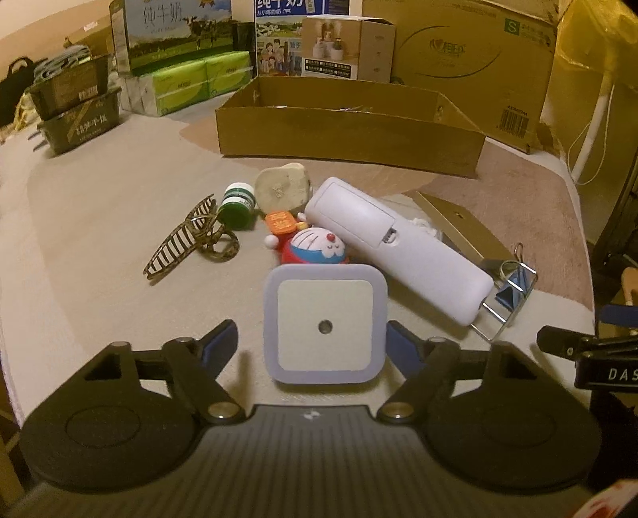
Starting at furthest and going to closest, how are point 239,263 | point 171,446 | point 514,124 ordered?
point 514,124
point 239,263
point 171,446

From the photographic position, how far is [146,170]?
1.133ft

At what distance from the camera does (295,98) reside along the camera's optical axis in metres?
0.490

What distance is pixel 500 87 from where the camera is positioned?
0.405 m

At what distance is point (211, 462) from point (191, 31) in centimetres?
74.1

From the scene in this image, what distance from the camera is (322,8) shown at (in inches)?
18.32

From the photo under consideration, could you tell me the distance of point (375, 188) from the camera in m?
0.315

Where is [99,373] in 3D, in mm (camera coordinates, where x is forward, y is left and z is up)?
(69, 65, -37)

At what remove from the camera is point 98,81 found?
0.414 meters

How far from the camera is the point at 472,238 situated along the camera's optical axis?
0.673 ft

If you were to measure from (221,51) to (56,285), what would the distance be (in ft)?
2.133

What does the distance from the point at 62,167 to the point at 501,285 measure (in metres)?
0.658

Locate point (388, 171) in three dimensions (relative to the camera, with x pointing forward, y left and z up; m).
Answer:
(0.344, -0.095, 0.099)

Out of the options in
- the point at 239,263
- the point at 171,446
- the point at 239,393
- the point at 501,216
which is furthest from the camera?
the point at 501,216

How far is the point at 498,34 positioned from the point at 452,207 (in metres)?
0.405

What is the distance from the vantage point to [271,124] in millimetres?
324

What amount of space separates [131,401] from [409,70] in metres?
0.651

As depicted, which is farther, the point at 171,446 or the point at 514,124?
the point at 514,124

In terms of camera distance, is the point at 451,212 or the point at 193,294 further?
the point at 451,212

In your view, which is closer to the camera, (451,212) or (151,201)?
(451,212)

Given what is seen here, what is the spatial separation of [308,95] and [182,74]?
27.1cm

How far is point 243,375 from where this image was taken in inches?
6.54

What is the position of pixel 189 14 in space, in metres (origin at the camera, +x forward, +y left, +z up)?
(0.456, 0.270, 0.527)
